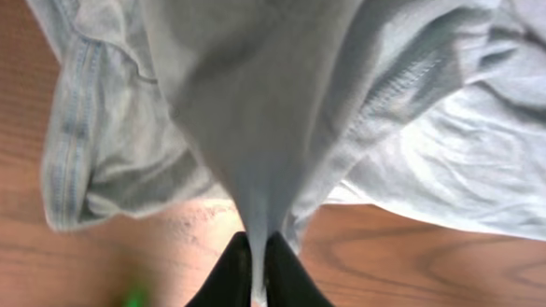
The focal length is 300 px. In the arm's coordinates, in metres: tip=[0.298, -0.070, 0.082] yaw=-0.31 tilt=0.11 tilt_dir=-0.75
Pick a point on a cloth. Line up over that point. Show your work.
Cloth: at (248, 79)
Going straight down, the gripper lands at: (241, 127)
Error right in the picture ~ 0.004 m
Error up in the picture ~ 0.026 m
Picture right, in the arm's axes = (cos(yaw), sin(yaw)) = (cos(-0.31), sin(-0.31)) = (0.952, -0.305)
Picture up, in the arm's axes = (-sin(yaw), cos(yaw)) = (0.305, 0.952)
Move = error right * picture right + error up * picture up = 0.004 * (0.952, -0.305) + 0.026 * (0.305, 0.952) = (0.012, 0.024) m
Target = tip + move = (0.298, -0.070) + (0.012, 0.024) = (0.310, -0.046) m
Distance to move = sqrt(0.012**2 + 0.024**2) = 0.027 m
Lined up before moving (within 0.02 m)? 0.027 >= 0.02, so no
